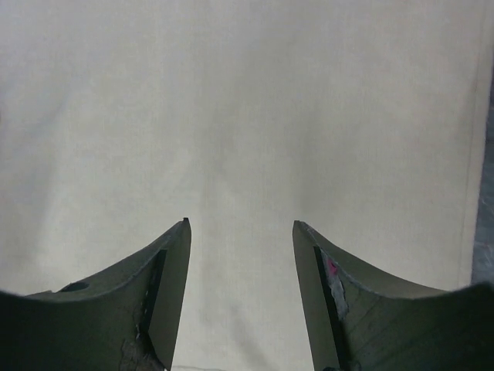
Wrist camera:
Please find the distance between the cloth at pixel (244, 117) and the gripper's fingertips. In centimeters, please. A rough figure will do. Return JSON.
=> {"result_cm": 16}
